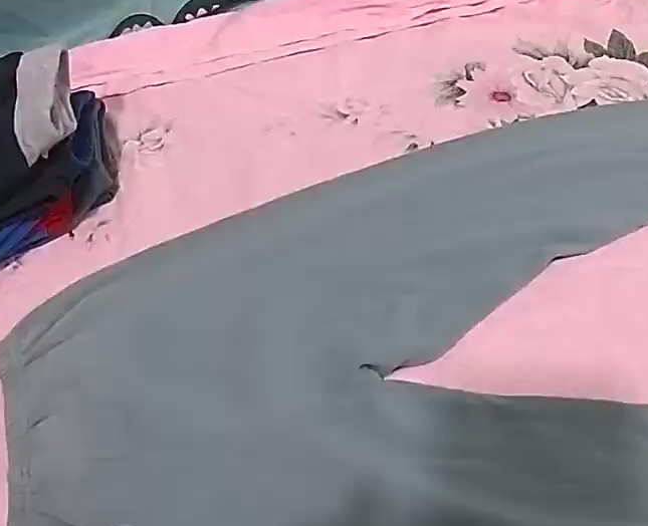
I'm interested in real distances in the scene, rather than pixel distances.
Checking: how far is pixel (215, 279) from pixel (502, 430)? About 21.1cm
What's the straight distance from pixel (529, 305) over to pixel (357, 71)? About 28.8cm
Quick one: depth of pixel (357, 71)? About 55.1cm
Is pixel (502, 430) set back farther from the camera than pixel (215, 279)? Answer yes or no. No
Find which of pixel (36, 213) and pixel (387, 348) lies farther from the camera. Pixel (36, 213)
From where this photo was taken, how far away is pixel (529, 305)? About 37.1cm
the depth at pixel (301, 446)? About 32.3cm
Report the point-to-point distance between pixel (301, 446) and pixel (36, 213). About 28.1cm
